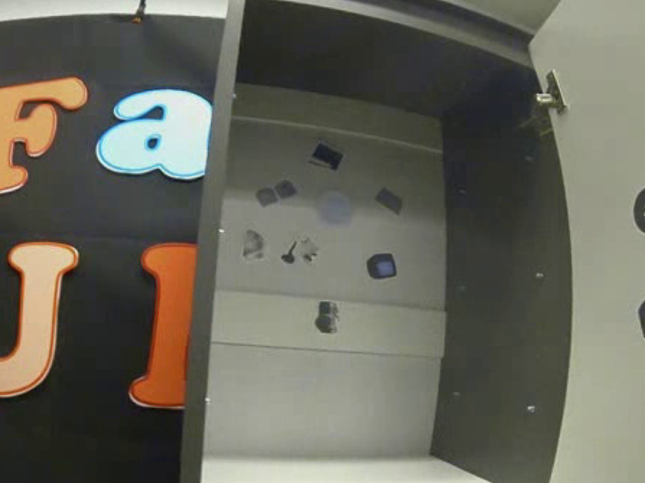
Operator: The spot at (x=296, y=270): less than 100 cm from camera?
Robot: yep
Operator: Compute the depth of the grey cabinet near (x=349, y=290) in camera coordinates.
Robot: 66.6 cm
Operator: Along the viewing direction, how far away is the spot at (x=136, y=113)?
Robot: 86.1 cm
